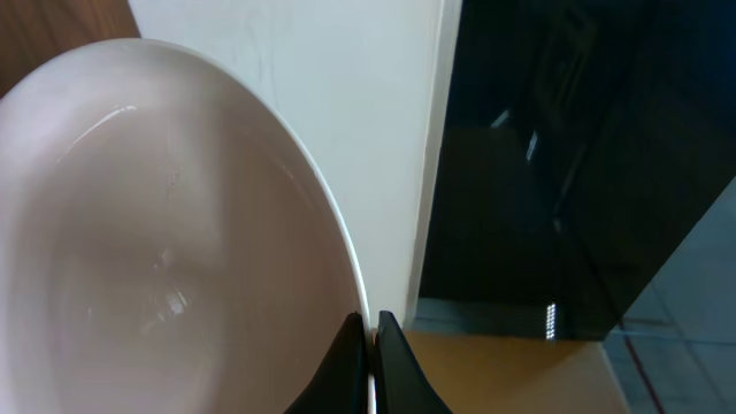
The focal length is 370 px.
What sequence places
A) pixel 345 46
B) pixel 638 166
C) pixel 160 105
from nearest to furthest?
pixel 160 105
pixel 345 46
pixel 638 166

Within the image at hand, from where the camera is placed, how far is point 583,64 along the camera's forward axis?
579 millimetres

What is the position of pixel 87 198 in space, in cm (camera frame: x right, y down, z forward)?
(-10.6, -0.3, 14.2)

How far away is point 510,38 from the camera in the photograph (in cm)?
54.7

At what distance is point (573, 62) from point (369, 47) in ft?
1.14

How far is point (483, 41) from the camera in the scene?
545 mm

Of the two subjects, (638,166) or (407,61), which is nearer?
(407,61)

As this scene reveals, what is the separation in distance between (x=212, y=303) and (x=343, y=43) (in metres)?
0.38

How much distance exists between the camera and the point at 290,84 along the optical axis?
1.533ft

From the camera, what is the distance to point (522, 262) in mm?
869

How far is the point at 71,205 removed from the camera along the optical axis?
14.3 cm

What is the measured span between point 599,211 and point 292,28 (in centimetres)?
71.3

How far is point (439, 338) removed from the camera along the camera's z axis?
32.36 inches

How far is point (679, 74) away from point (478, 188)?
1.179 ft

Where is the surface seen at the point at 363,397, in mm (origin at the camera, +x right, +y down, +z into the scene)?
(0, 33, 63)

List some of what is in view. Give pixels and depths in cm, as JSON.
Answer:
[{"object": "white plate", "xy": [162, 231], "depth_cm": 13.8}]

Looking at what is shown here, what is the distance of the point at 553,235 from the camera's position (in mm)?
818
